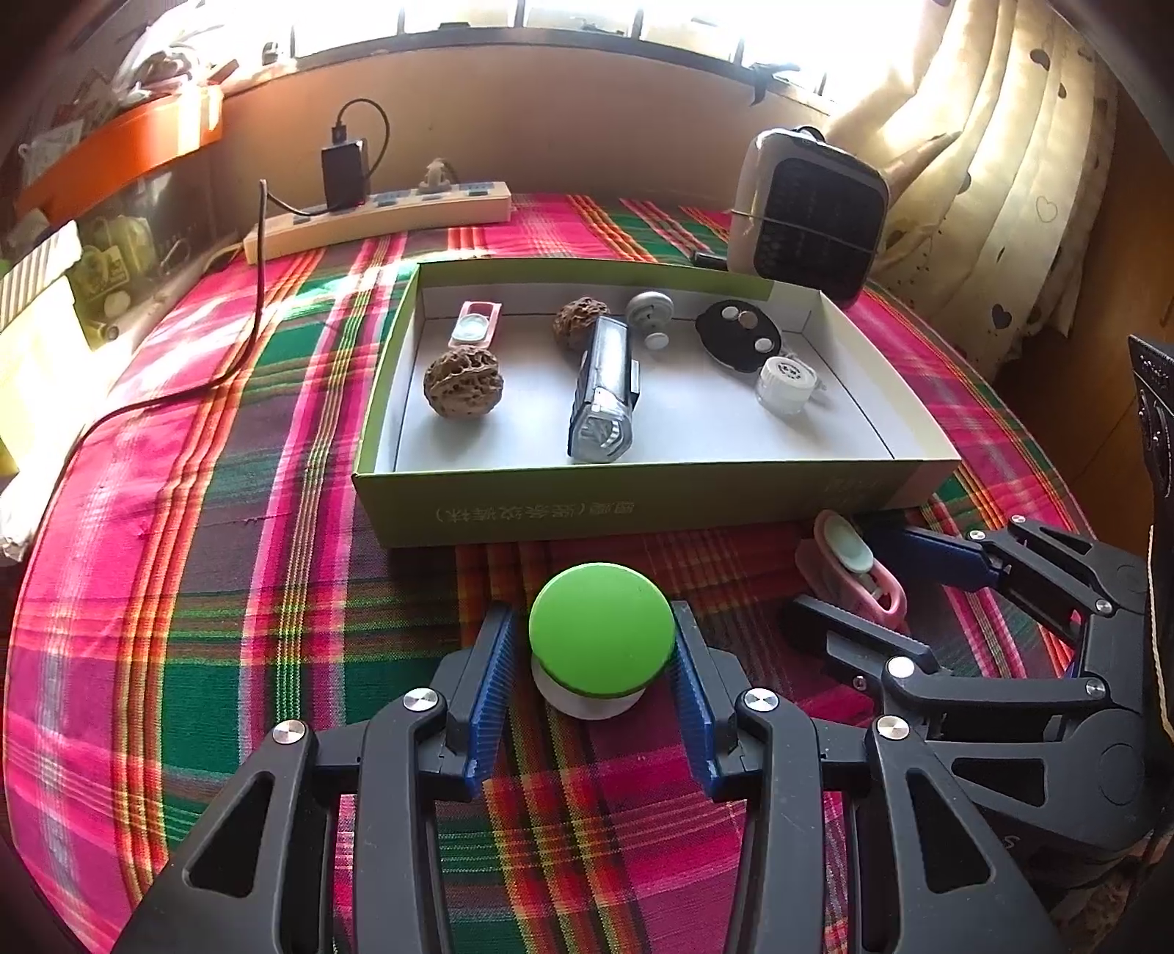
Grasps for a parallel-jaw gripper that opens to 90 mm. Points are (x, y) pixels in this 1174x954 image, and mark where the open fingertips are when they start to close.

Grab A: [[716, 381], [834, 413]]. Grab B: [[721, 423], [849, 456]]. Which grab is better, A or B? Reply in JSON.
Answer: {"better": "A", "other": "misses"}

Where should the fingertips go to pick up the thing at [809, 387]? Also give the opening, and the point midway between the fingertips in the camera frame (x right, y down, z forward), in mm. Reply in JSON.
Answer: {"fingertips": [[736, 375], [820, 420]], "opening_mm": 49, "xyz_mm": [96, -51, 210]}

